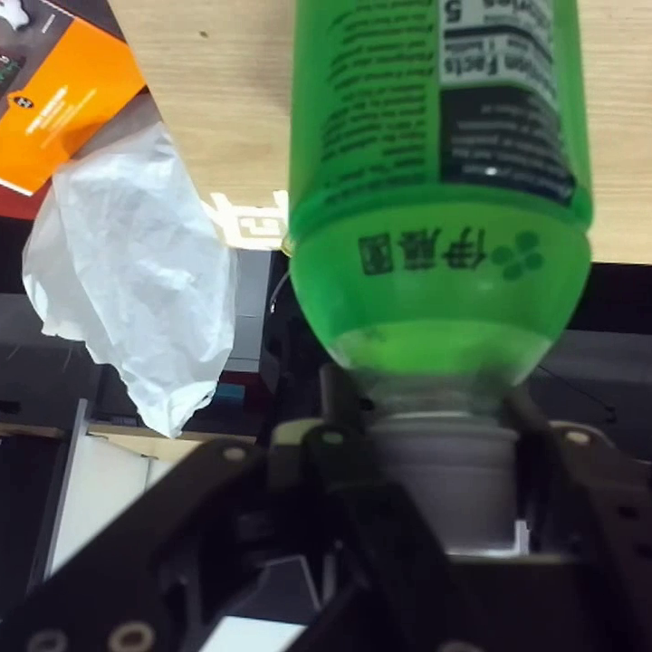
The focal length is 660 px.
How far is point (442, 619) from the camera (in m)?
0.074
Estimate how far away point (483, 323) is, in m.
0.140
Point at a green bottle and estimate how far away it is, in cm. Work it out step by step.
Position in the image: (442, 206)
Endpoints: (291, 205), (591, 205)
Span in pixels = 591 - 291 = 300 px
Actual span ≈ 6.8 cm
Distance from the camera = focal length * actual span / span in pixels = 660 * 6.8 / 300 = 15.0 cm
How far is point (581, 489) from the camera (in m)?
0.102
